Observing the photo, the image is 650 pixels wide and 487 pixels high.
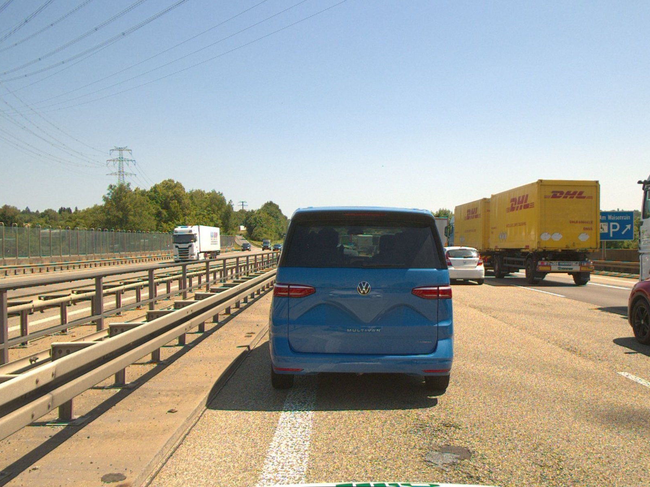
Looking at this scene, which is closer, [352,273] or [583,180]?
[352,273]

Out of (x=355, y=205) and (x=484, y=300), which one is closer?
(x=355, y=205)

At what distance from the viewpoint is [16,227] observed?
1971 inches

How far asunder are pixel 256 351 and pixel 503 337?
4.24 meters

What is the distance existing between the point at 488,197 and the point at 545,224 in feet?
29.4

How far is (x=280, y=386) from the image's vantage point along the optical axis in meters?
6.15

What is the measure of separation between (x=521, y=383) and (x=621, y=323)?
274 inches

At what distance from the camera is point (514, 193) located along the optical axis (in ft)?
95.5

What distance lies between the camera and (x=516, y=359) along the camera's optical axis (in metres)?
8.77

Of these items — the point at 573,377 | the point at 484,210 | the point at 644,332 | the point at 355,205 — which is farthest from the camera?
the point at 484,210

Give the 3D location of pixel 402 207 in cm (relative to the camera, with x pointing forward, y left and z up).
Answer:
(675, -80, 35)

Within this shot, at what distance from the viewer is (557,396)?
21.8ft

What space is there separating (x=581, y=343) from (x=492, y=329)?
189cm

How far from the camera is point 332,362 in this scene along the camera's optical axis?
6098mm

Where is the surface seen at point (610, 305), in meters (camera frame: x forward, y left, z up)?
(16.91, -7.49, -1.55)

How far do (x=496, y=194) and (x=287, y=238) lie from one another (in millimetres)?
27483

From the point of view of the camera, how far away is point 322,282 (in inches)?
244

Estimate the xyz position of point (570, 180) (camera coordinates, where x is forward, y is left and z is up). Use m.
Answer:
(25.86, -9.81, 2.39)

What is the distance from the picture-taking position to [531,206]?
26.7 meters

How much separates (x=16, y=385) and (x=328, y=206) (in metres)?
3.38

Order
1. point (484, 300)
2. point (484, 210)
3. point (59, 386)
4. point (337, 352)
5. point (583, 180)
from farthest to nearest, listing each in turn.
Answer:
point (484, 210)
point (583, 180)
point (484, 300)
point (337, 352)
point (59, 386)

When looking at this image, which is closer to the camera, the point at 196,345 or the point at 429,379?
the point at 429,379

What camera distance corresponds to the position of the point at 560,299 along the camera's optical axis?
1872 cm
